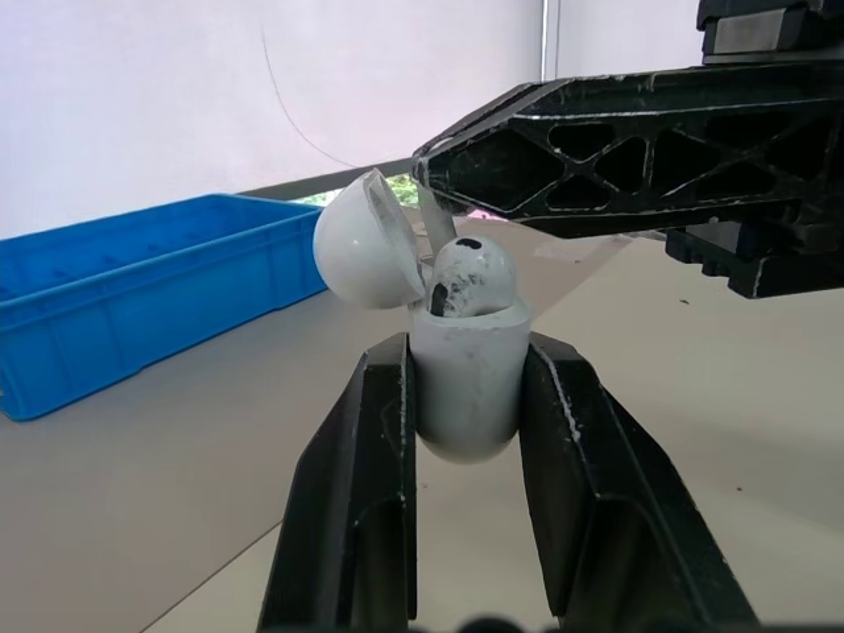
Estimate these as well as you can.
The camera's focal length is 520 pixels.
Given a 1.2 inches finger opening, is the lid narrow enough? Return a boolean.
True
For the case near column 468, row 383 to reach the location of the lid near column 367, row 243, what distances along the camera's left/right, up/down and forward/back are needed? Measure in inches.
0.6 left, 0.8 up and 0.0 forward
